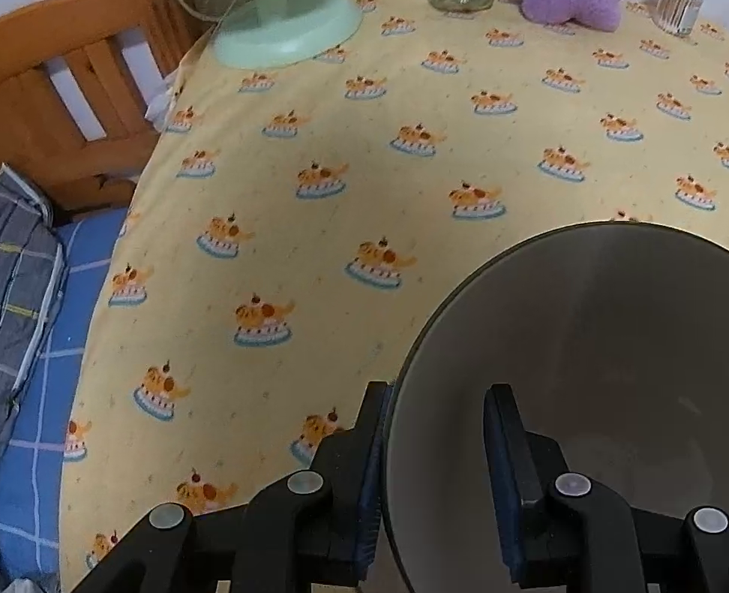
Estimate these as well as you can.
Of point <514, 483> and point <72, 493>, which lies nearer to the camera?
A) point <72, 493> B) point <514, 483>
B

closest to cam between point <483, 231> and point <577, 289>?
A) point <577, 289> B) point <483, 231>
A

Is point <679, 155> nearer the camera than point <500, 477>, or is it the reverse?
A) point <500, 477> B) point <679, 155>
A

